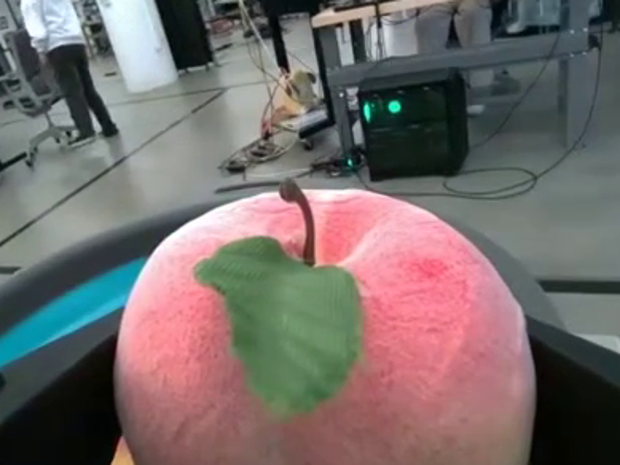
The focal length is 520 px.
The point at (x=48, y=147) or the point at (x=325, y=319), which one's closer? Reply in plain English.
Checking the point at (x=325, y=319) against the point at (x=48, y=147), the one with less depth is the point at (x=325, y=319).
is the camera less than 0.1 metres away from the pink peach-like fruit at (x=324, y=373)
Yes
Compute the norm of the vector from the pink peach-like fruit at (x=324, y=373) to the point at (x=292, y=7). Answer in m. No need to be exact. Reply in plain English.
The 3D distance between the pink peach-like fruit at (x=324, y=373) and the point at (x=292, y=7) comes to 3.4 metres.
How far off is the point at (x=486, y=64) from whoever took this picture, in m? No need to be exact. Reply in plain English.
From the viewpoint of this photo, the point at (x=486, y=64) is 2.7 metres away.
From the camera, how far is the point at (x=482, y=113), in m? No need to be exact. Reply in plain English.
Seen from the camera, the point at (x=482, y=113) lies at a depth of 3.4 metres.
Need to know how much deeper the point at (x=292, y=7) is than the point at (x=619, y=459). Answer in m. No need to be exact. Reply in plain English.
The depth gap between the point at (x=619, y=459) and the farther point at (x=292, y=7) is 3.1 metres.
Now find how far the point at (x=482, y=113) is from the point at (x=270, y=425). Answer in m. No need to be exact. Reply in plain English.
The distance separating the point at (x=270, y=425) and the point at (x=482, y=113) is roughly 3.6 metres.
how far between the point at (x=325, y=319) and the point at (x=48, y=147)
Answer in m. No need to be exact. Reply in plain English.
distance from the point at (x=325, y=319) to the point at (x=48, y=147) is roughly 5.7 metres
